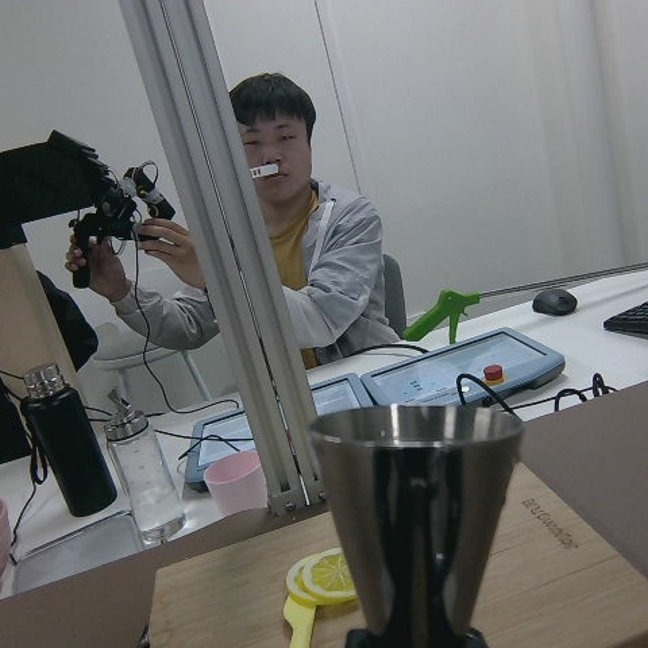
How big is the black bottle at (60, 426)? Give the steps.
Actual span ≈ 22.6 cm
Opposite edges: (35, 369), (98, 509)
Span in pixels = sqrt((98 - 35)^2 + (509 - 369)^2) = 154 px
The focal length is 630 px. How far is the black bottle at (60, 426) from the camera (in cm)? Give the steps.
Depth = focal length * actual span / span in pixels = 630 * 22.6 / 154 = 92.5 cm
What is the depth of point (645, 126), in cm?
220.3
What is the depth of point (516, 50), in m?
2.568
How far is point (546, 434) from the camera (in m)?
0.634
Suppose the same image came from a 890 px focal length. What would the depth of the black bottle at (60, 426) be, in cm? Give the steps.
Depth = focal length * actual span / span in pixels = 890 * 22.6 / 154 = 130.6 cm
